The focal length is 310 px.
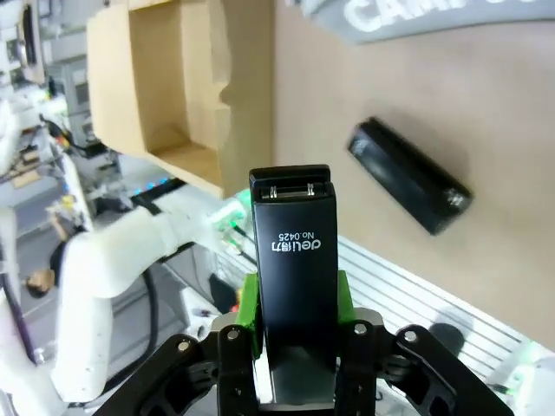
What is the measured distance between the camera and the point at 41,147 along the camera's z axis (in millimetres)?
2091

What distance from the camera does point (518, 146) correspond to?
0.648ft

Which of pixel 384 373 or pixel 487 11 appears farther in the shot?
pixel 487 11

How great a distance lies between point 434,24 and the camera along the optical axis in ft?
0.619

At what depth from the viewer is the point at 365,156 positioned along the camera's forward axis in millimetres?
263

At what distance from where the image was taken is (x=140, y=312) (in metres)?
3.220

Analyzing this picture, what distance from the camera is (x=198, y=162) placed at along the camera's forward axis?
42.0 centimetres

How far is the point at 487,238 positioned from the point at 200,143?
41.3 centimetres

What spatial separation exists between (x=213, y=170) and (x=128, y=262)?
26.8cm

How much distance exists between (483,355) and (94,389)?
0.730 m

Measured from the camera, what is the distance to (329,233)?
0.101 m

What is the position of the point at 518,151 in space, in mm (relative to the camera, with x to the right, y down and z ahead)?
(193, -51, 199)

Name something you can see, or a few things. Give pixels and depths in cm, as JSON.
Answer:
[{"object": "black stapler", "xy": [294, 251], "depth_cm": 10.3}]

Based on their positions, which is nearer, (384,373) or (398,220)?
(384,373)

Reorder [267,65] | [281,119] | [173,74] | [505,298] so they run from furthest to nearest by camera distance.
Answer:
[173,74]
[281,119]
[267,65]
[505,298]

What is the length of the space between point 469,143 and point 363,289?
0.407 metres

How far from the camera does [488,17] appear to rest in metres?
0.158

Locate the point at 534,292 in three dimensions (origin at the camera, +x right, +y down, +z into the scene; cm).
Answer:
(24.8, 7.5, 22.6)
